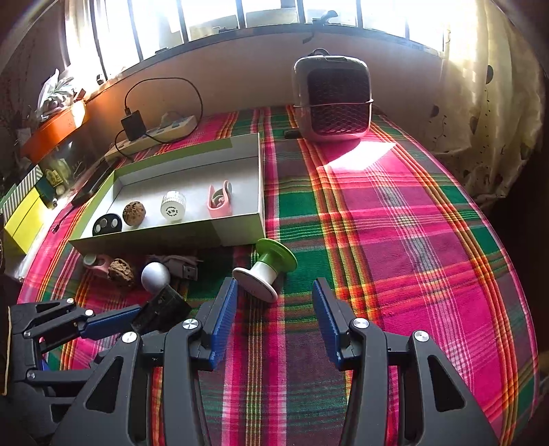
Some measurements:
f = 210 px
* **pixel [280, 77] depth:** 40.3 cm
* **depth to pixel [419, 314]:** 11.6 cm
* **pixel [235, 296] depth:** 10.9 cm
